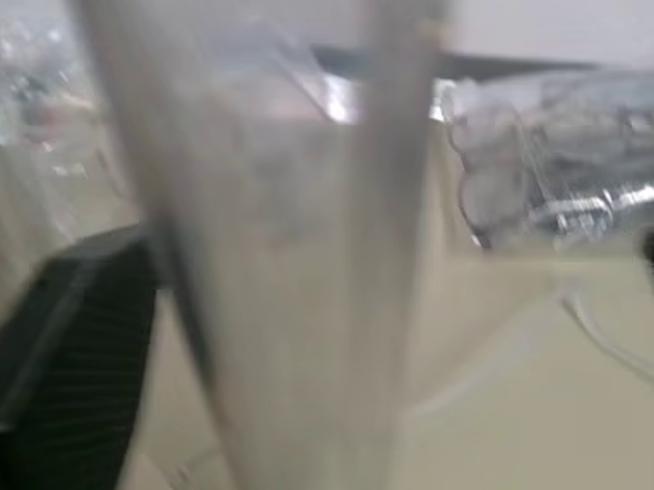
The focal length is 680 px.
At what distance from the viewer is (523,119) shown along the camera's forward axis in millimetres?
441

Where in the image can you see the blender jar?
[271, 139]

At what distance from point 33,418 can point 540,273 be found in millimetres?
353

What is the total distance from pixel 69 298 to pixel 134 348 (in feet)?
0.061

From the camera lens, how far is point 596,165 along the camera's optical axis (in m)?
0.407

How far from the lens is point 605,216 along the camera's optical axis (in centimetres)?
39.8

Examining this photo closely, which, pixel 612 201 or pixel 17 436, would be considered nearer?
pixel 17 436

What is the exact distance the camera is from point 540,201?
0.404 m

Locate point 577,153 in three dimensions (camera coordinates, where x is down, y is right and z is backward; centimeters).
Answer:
(-5.5, 15.1, -41.3)

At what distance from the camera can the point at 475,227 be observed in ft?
1.333

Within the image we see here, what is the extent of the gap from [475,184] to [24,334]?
14.91 inches

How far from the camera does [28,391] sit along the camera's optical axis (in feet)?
0.199

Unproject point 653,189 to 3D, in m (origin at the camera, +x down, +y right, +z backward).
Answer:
(-0.032, 0.187, -0.395)

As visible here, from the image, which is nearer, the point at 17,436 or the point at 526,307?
the point at 17,436

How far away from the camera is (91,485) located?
75mm

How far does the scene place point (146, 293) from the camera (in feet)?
0.296
